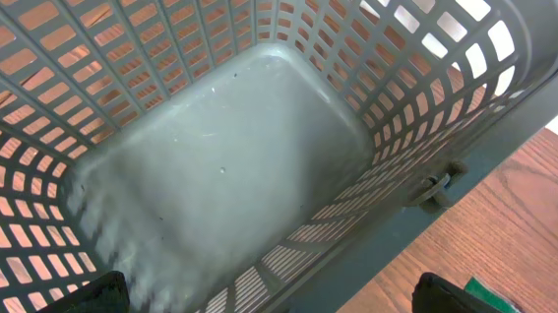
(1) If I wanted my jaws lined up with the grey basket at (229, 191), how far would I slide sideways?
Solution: 46 millimetres left.
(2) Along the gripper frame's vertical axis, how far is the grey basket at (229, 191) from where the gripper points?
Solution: 117 millimetres down.
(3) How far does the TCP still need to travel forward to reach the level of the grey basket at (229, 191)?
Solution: 277 millimetres.
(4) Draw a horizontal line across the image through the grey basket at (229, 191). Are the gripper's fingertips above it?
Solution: No.
